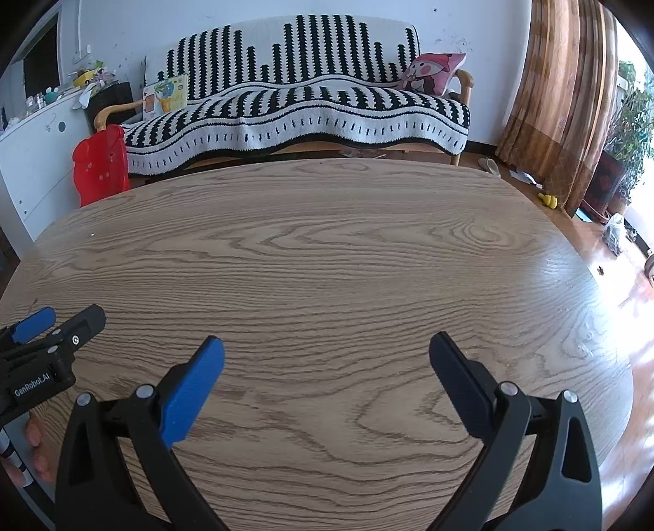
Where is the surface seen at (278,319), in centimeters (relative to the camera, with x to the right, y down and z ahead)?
(-3.9, 4.4, 19.9)

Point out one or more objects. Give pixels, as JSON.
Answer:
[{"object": "brown curtain", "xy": [562, 99]}]

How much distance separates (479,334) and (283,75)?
137.5 cm

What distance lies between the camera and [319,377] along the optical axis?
0.17m

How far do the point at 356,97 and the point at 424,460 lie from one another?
0.98m

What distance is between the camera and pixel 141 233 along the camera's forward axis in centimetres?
28.4

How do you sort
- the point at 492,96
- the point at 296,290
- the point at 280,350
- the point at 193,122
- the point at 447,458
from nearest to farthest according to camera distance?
the point at 447,458 < the point at 280,350 < the point at 296,290 < the point at 193,122 < the point at 492,96

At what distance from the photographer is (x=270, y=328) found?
0.19m

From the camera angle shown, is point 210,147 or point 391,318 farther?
point 210,147

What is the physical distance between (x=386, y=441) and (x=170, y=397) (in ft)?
0.44

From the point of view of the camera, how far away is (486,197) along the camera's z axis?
13.28 inches

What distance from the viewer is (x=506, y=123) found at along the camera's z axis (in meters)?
1.44

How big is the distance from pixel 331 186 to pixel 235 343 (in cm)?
24.6

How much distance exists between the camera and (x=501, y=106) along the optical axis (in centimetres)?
134.7

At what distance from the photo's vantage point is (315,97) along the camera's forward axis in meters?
0.76

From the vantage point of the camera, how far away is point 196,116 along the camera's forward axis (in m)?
0.73

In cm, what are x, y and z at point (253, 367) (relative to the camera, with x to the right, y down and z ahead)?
(-5.4, 7.5, 17.1)

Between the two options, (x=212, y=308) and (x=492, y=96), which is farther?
(x=492, y=96)
